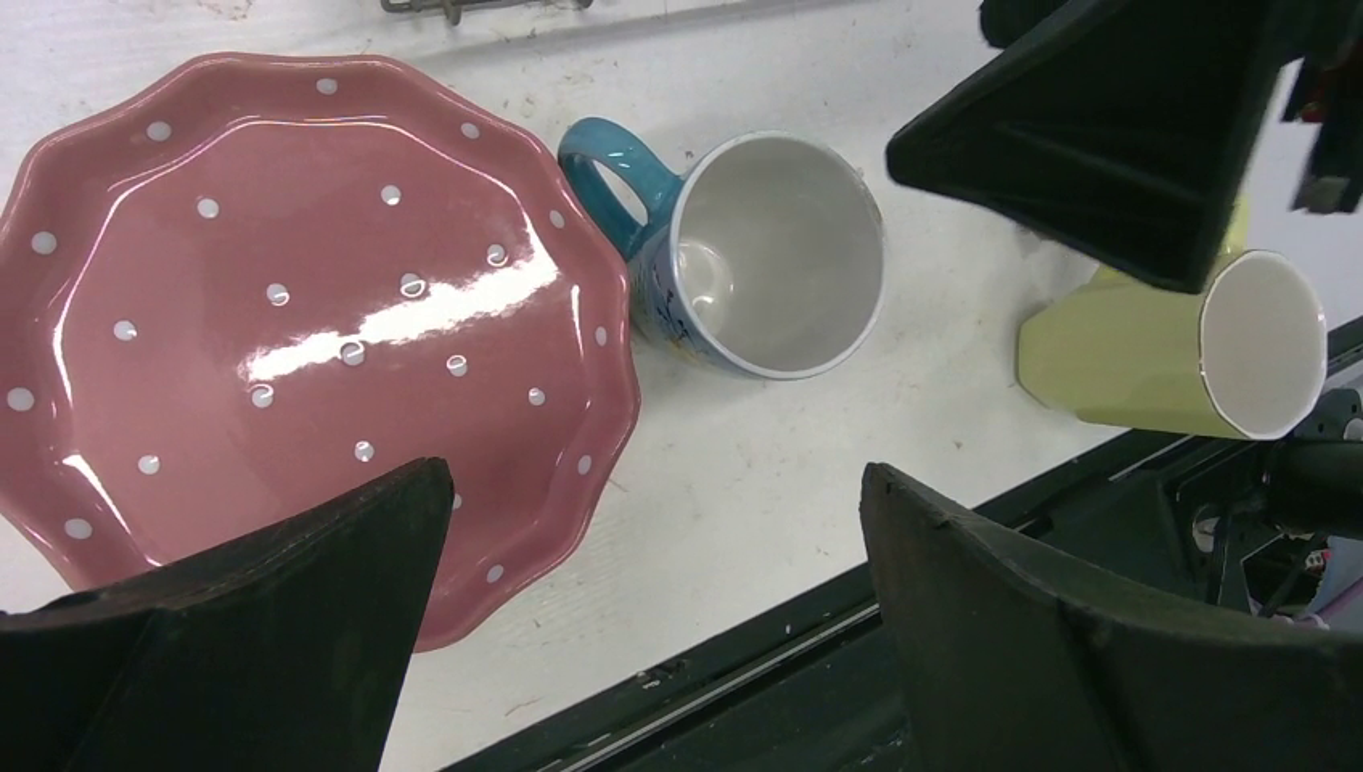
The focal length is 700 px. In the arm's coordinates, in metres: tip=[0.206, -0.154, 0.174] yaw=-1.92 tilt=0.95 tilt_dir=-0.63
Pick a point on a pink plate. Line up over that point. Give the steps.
Pink plate: at (314, 290)
Going straight down, the gripper lands at: (555, 444)
Offset right in the image ≈ -0.081 m
Offset up in the image ≈ 0.052 m
Image right, in the arm's axes = (cos(yaw), sin(yaw)) = (cos(-1.92), sin(-1.92)) = (-0.342, -0.940)
Image up, in the arm's axes = (-sin(yaw), cos(yaw)) = (0.940, -0.342)
Move = offset right × image right + offset up × image up = -0.081 × (-0.342, -0.940) + 0.052 × (0.940, -0.342) = (0.077, 0.058) m
Goal = tip + move = (0.206, -0.154) + (0.077, 0.058) = (0.283, -0.096) m
Distance to move = √(0.077² + 0.058²) = 0.096 m
Already lined up (within 0.02 m)? 0.096 ≥ 0.02, so no
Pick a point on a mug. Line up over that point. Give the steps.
Mug: at (754, 250)
Going straight down, the gripper lands at: (555, 444)
Offset right in the image ≈ 0.093 m
Offset up in the image ≈ 0.084 m
Image right, in the arm's axes = (cos(yaw), sin(yaw)) = (cos(-1.92), sin(-1.92)) = (-0.342, -0.940)
Image up, in the arm's axes = (-sin(yaw), cos(yaw)) = (0.940, -0.342)
Move = offset right × image right + offset up × image up = 0.093 × (-0.342, -0.940) + 0.084 × (0.940, -0.342) = (0.047, -0.116) m
Goal = tip + move = (0.206, -0.154) + (0.047, -0.116) = (0.253, -0.270) m
Distance to move = √(0.047² + (-0.116)²) = 0.125 m
Already lined up (within 0.02 m)? 0.125 ≥ 0.02, so no
